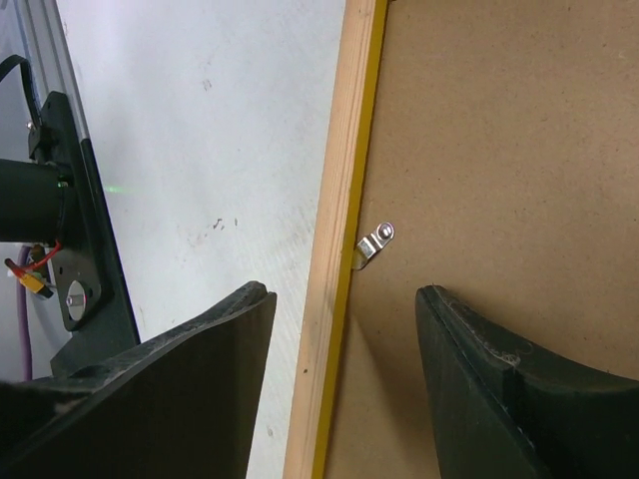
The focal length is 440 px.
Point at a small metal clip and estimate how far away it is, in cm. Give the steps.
Location: (370, 244)
Edge pixels: (353, 262), (392, 225)
Apparent size = sqrt((392 - 353)^2 + (262 - 225)^2) = 54 px
Real size: about 2.2 cm
Distance from the camera = focal length * real size / apparent size = 440 * 2.2 / 54 = 17.9 cm
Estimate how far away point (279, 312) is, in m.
0.21
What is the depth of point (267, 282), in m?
0.22
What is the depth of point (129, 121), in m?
0.31
